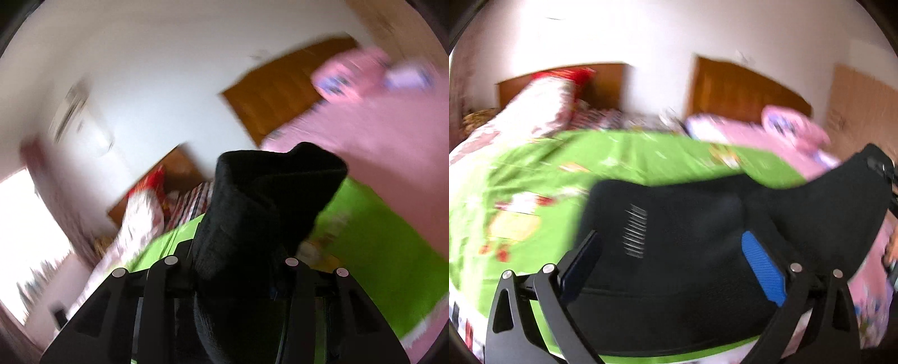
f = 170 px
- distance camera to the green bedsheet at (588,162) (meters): 0.35
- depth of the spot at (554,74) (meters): 0.98
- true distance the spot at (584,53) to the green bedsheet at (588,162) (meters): 1.47
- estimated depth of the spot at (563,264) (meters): 0.07
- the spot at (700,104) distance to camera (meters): 1.44
